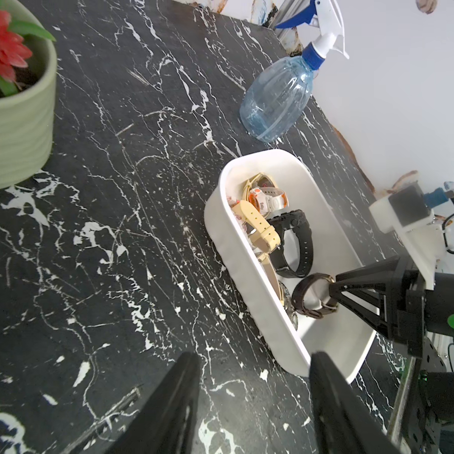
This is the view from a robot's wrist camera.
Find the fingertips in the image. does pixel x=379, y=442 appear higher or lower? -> lower
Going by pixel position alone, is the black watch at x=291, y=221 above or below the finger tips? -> above
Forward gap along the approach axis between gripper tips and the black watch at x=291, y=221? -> 216 millimeters
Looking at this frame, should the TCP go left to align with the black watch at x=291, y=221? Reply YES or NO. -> NO
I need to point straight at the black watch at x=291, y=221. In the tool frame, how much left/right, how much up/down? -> right 42 millimeters, down 53 millimeters
